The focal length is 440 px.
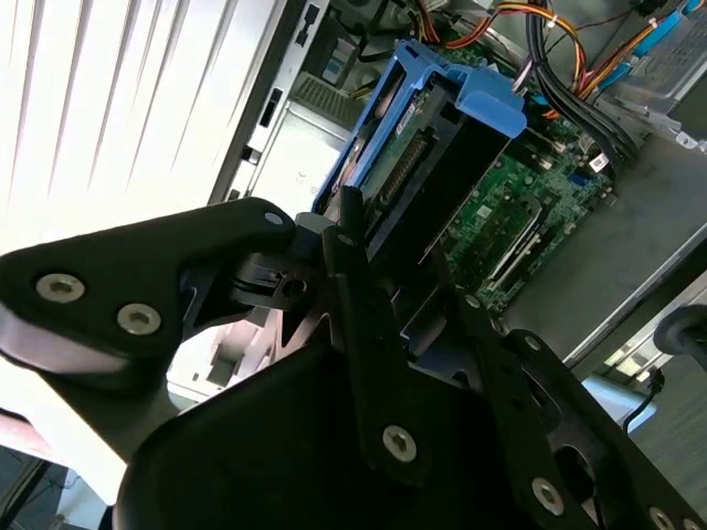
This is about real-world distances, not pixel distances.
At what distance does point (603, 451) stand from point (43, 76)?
1.805ft

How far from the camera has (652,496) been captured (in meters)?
0.082

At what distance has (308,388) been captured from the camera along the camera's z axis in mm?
76

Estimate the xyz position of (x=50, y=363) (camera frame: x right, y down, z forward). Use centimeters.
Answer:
(-4.5, 1.5, 6.5)

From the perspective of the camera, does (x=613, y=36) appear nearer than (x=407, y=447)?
No

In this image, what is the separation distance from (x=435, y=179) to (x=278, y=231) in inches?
2.02

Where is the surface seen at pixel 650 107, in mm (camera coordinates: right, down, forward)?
(220, -115, 320)

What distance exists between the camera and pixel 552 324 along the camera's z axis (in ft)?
1.475

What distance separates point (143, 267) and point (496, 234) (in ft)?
1.395

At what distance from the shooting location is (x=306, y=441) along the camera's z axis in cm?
6.7

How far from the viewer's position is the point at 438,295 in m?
0.128

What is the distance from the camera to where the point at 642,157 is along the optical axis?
44.2cm

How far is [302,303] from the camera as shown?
11.4 cm

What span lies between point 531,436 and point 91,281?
8.2cm

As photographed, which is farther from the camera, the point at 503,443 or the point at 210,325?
the point at 210,325

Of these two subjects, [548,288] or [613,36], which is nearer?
[613,36]

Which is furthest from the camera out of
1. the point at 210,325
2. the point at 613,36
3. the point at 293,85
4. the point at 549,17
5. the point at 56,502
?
the point at 56,502

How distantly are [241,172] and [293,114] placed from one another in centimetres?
5.5

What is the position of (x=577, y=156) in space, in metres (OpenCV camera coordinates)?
(0.227, -0.107, 0.438)

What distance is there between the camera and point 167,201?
1.650 feet

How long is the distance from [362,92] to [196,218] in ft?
1.142

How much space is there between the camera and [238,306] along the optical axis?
0.349 feet

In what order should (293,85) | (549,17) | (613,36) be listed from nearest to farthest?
1. (293,85)
2. (549,17)
3. (613,36)
